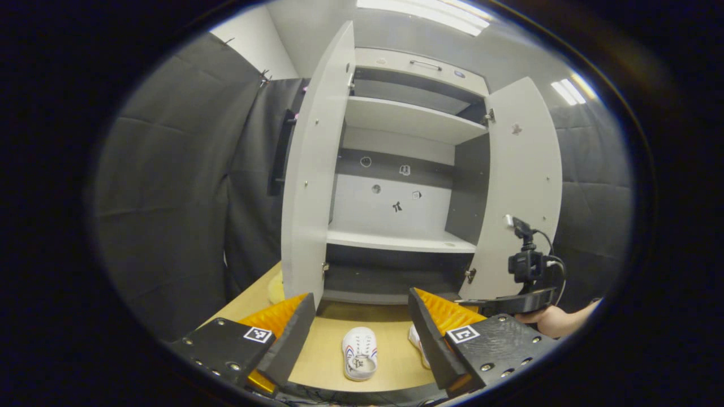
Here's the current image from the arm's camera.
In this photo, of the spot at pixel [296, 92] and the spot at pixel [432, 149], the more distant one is the spot at pixel [296, 92].
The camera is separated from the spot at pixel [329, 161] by 0.352 m.
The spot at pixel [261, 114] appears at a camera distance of 0.816 m.
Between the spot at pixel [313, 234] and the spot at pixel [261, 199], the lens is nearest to the spot at pixel [313, 234].
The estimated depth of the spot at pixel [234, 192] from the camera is 0.801 m.
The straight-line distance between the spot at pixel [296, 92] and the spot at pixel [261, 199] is 0.746 m.
